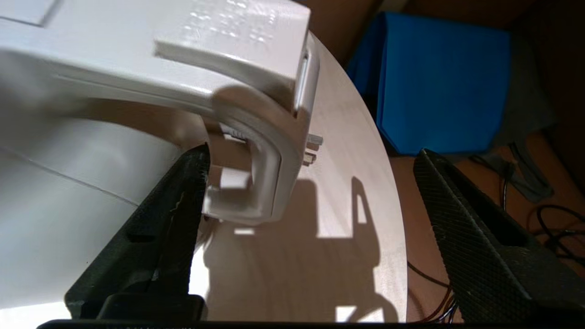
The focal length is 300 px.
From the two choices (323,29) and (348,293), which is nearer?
(348,293)

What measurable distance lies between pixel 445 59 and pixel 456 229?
1.735 feet

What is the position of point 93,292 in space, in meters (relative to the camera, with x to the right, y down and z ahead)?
(-0.041, 0.026, 0.059)

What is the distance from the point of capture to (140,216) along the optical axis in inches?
3.01

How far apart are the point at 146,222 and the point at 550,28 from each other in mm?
771

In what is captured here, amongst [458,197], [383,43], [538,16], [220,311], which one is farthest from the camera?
[538,16]

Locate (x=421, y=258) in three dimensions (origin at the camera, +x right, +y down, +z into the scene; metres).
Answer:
(0.227, 0.165, 0.520)

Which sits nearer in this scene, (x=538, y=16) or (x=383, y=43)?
(x=383, y=43)

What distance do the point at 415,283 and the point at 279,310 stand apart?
39.1cm

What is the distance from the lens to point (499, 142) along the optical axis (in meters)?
0.607

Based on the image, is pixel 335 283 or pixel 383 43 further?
pixel 383 43

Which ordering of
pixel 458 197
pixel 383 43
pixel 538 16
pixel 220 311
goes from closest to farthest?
pixel 458 197 < pixel 220 311 < pixel 383 43 < pixel 538 16

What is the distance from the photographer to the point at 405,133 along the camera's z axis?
517 mm

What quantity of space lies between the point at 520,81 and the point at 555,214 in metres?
0.274

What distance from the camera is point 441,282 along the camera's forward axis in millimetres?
512

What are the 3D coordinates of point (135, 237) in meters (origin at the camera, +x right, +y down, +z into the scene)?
(-0.039, 0.018, 0.072)

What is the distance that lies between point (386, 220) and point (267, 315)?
0.109 m

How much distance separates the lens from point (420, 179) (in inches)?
4.47

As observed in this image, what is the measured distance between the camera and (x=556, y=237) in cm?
55.8

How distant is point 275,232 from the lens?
0.717 feet

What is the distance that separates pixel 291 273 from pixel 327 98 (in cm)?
14.7

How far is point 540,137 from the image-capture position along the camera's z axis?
627 millimetres

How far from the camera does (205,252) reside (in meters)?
0.209
